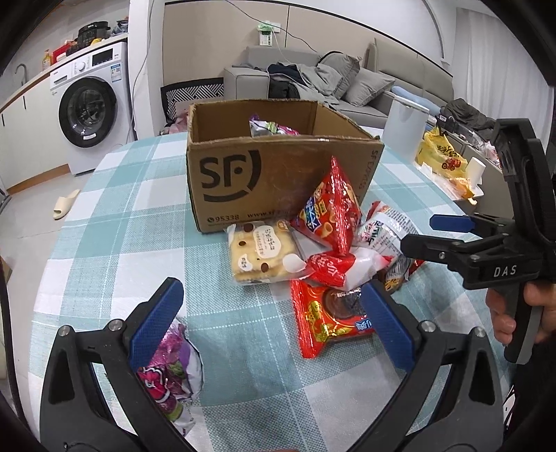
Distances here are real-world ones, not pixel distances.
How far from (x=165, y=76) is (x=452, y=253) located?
2.10 meters

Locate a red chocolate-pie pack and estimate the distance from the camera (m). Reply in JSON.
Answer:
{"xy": [328, 320], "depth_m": 0.137}

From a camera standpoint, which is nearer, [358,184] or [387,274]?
[387,274]

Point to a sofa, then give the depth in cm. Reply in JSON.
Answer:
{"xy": [360, 114], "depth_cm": 133.6}

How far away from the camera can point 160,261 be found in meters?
0.19

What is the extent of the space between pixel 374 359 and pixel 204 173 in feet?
0.71

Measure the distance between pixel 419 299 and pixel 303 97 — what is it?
1.25m

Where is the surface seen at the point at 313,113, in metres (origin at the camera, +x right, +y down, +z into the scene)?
(0.066, -0.169, 0.313)

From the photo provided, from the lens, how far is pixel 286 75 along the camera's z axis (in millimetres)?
1188

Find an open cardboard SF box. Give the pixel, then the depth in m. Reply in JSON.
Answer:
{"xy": [243, 174], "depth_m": 0.186}

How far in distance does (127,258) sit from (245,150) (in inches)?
6.61

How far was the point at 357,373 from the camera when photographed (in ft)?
0.42

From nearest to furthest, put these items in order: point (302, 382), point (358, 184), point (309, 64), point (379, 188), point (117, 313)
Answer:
point (302, 382) < point (117, 313) < point (358, 184) < point (379, 188) < point (309, 64)

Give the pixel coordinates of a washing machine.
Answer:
(90, 104)

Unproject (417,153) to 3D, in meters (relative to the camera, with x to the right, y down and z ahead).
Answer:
(0.602, -0.265, 0.707)

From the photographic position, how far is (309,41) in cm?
151.3

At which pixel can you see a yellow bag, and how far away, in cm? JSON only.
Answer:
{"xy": [441, 156], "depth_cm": 62.3}

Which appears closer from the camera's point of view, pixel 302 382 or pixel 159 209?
pixel 302 382

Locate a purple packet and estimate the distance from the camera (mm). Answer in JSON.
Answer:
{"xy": [269, 127], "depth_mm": 206}

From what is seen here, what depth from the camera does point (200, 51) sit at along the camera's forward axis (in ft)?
4.41

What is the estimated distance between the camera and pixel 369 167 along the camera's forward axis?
8.73 inches

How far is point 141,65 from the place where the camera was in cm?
87.3

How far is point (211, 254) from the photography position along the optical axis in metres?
0.21
